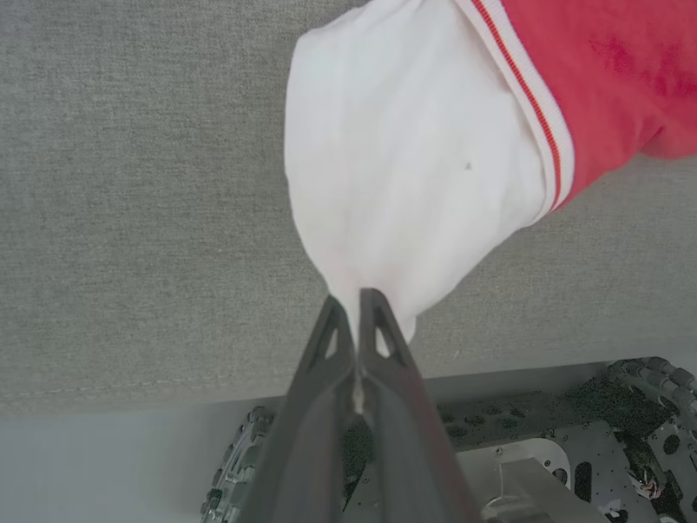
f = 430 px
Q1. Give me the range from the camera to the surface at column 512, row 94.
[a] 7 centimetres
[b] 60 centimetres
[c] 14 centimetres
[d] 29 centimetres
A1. c

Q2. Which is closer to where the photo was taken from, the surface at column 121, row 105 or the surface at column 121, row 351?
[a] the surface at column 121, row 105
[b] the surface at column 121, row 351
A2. a

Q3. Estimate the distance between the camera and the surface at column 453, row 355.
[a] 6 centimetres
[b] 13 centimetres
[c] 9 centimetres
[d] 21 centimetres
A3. d

